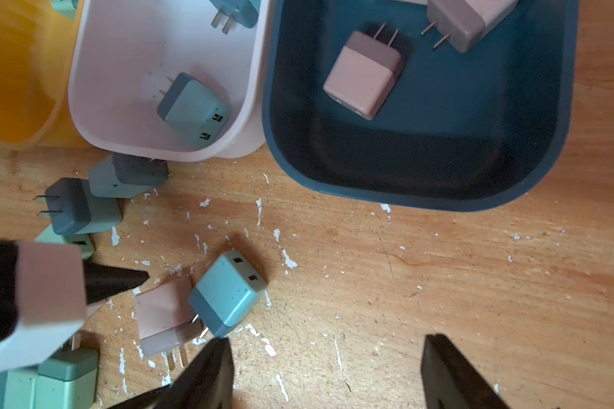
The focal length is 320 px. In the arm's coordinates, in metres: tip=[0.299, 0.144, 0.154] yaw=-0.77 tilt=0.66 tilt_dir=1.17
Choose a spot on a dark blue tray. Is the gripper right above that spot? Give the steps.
Dark blue tray: pixel (462, 140)
Where the gripper would land: (380, 277)
Error right in the image ≈ 0.060 m
Error up in the image ≈ 0.092 m
Image right, in the arm's axes = (cos(yaw), sin(yaw)) = (cos(-0.77), sin(-0.77)) = (0.718, -0.696)
Image up, in the arm's axes = (-sin(yaw), cos(yaw)) = (0.696, 0.718)
Move = error right * image right + error up * image up = 0.060 * (0.718, -0.696) + 0.092 * (0.696, 0.718) = (0.107, 0.024) m
New position = tip + move = (0.299, 0.144) + (0.107, 0.024) = (0.406, 0.168) m
Length of the move = sqrt(0.107^2 + 0.024^2) = 0.110 m
Lined up (within 0.02 m)? 0.110 >= 0.02, so no
